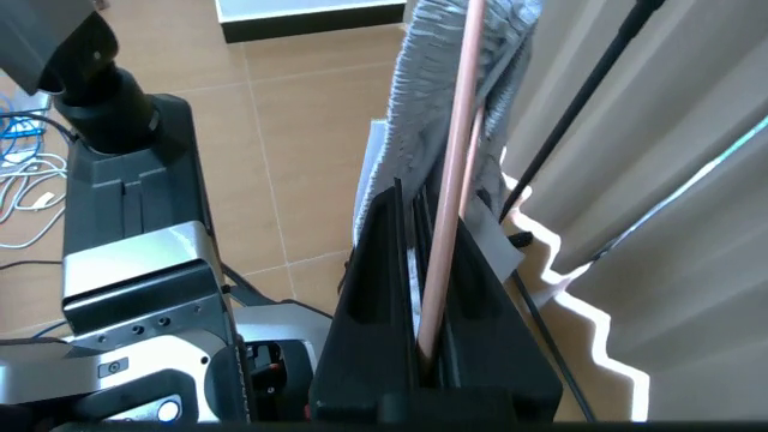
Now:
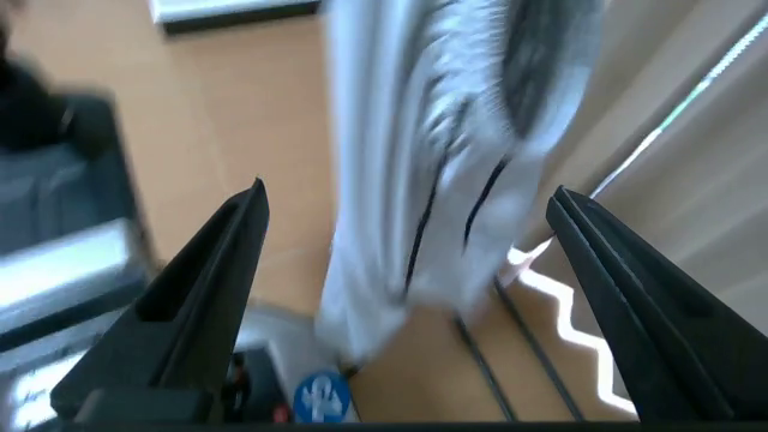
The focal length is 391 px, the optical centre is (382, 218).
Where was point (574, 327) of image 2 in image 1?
[609, 354]
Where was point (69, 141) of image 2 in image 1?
[154, 145]
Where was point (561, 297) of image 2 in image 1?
[597, 321]
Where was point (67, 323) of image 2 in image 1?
[143, 311]
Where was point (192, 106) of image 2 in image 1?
[247, 105]
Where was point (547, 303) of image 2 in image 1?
[583, 325]
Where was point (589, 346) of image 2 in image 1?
[624, 374]
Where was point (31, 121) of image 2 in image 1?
[126, 128]
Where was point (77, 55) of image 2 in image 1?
[147, 52]
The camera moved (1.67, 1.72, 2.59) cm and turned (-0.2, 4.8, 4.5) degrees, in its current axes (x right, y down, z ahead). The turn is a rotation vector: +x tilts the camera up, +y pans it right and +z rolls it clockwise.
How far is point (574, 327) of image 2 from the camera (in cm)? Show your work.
Same point in image 1: (609, 354)
Lens distortion: small
Corrected for the turn = (609, 354) rotated by (0.2, -4.8, -4.5) degrees = (576, 330)
Parallax in y = 330 - 327 = 3 px, too small to triangulate
Estimated depth: about 101.2 cm
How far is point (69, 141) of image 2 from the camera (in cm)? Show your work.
Same point in image 1: (154, 145)
Lens distortion: small
Corrected for the turn = (154, 145) rotated by (0.2, -4.8, -4.5) degrees = (102, 160)
Parallax in x = 102 - 69 = 33 px
Pixels from centre = 102 - 382 = -280 px
Depth = (focal length * move right - pixels from centre * move ahead) / parallax = (391 * 1.67 - (-280) * 2.59) / 33 = (652.97 - (-725.2)) / 33 = 1378.17 / 33 = 41.8 cm
